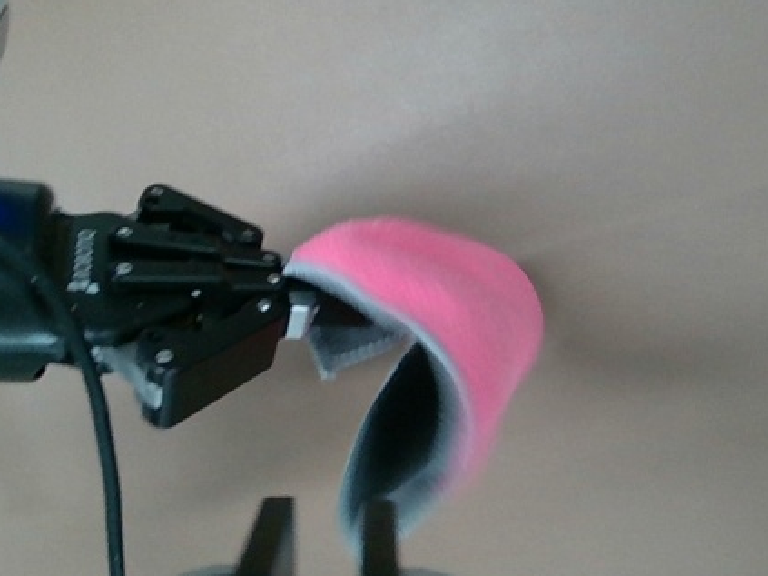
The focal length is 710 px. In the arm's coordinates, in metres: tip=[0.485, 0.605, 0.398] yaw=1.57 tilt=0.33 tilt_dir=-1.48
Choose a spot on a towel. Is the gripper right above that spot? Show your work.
Towel: pixel (436, 349)
Where the gripper would land: (464, 371)
Error right in the picture ≈ -0.012 m
Error up in the picture ≈ 0.009 m
Picture right, in the arm's axes = (cos(yaw), sin(yaw)) = (cos(1.57), sin(1.57)) = (0.001, 1.000)
Picture up, in the arm's axes = (-sin(yaw), cos(yaw)) = (-1.000, 0.001)
Move = error right × picture right + error up × picture up = -0.012 × (0.001, 1.000) + 0.009 × (-1.000, 0.001) = (-0.009, -0.012) m
Goal = tip + move = (0.485, 0.605) + (-0.009, -0.012) = (0.476, 0.593) m
Length of the move = √((-0.009)² + (-0.012)²) = 0.015 m
Lined up (within 0.02 m)? 0.015 < 0.02, so yes
